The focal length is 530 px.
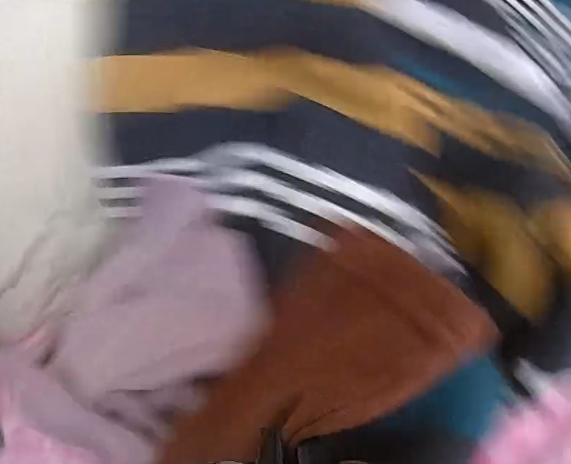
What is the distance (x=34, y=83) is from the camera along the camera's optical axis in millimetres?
344

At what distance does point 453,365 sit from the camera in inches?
6.17

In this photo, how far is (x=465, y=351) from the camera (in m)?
0.157

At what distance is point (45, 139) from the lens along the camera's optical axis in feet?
1.174

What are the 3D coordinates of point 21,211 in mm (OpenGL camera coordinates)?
(-214, 23, -395)

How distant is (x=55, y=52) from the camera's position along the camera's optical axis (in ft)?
1.084

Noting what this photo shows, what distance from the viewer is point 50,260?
41.4cm

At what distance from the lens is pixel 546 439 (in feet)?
0.516

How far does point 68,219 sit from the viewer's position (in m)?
0.384

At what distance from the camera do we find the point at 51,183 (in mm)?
372
